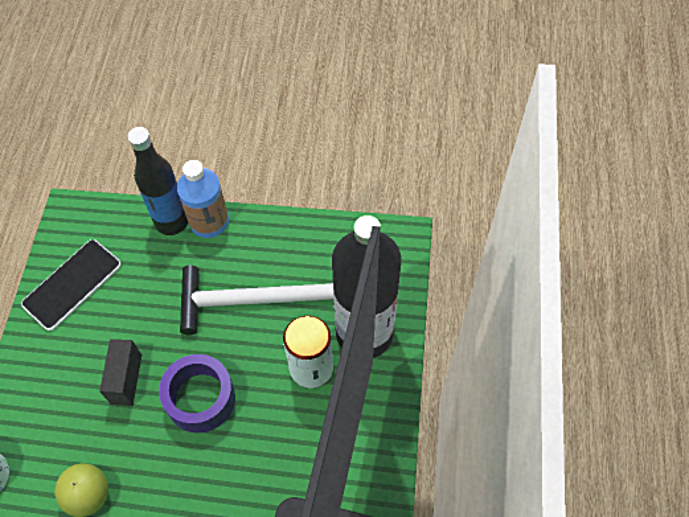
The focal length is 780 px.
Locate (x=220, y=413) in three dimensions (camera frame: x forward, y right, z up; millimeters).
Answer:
(1094, -177, -220)

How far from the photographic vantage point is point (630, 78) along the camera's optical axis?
2.625 metres

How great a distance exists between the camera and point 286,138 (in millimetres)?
2534

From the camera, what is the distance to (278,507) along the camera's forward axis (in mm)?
1063

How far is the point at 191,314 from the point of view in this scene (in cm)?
118.8

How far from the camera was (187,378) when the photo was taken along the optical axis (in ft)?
3.805

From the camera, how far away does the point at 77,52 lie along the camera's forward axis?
273.7cm

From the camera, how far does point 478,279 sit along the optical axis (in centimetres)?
144.1

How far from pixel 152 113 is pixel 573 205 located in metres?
1.383

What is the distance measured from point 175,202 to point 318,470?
67.7 cm

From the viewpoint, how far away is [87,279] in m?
1.238

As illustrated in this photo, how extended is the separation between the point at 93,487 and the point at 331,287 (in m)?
0.453

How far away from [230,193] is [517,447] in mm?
1695

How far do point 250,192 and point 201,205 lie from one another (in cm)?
124.4

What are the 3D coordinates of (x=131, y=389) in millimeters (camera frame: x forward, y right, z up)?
(1132, -316, -195)

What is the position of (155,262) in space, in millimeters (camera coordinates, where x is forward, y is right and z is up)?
(1262, -311, -6)

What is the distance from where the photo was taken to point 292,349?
105.4 cm
